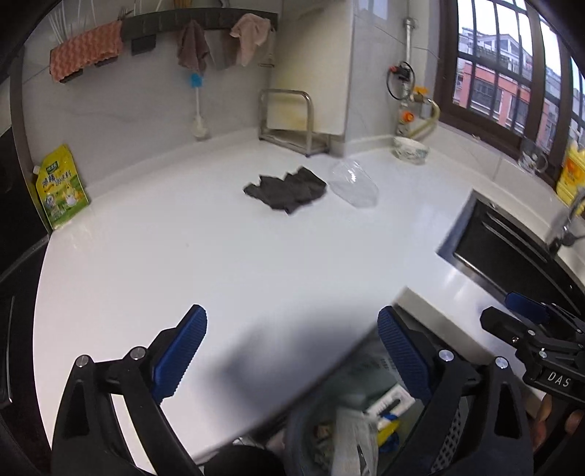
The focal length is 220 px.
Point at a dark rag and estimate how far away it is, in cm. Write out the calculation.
Pixel: (287, 189)
Edge pixels: (256, 198), (326, 184)
Size in the image = √((326 − 256)² + (198 − 184)²) = 71 px
Physical size ≈ 12.3 cm
Distance = focal length × physical size ÷ size in the image = 220 × 12.3 ÷ 71 = 38.1 cm
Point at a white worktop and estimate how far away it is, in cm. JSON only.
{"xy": [219, 264], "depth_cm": 26.0}
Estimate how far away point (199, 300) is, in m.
0.219
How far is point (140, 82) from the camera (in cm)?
32.7
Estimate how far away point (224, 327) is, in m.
0.199
